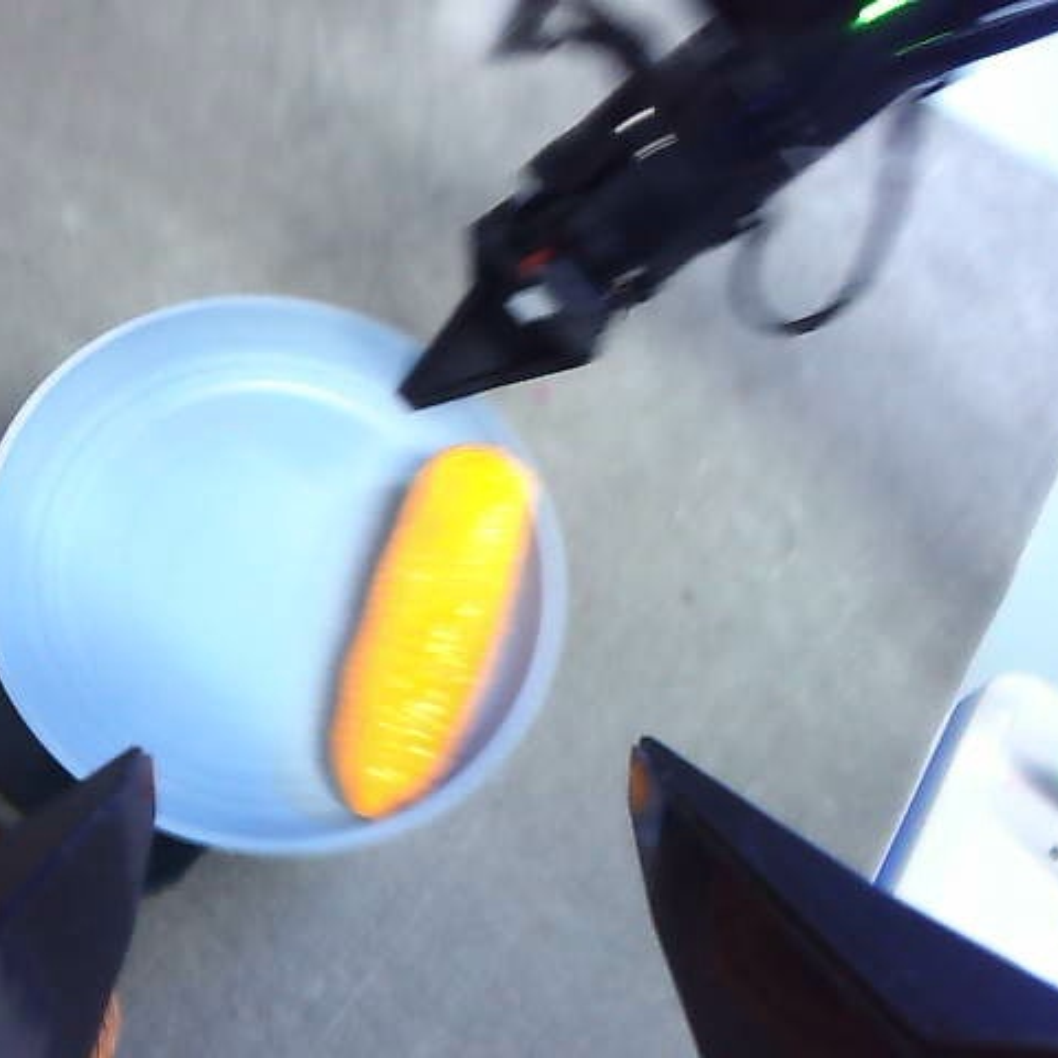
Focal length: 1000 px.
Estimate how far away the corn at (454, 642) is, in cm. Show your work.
Physical size ≈ 5.9 cm
Edges: (362, 609), (505, 660)
Apparent size = √((505 − 362)² + (660 − 609)²) = 152 px
Distance from the camera = focal length × physical size ÷ apparent size = 1000 × 5.9 ÷ 152 = 38.8 cm
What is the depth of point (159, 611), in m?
0.39
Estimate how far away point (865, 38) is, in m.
0.31
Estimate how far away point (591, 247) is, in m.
0.36
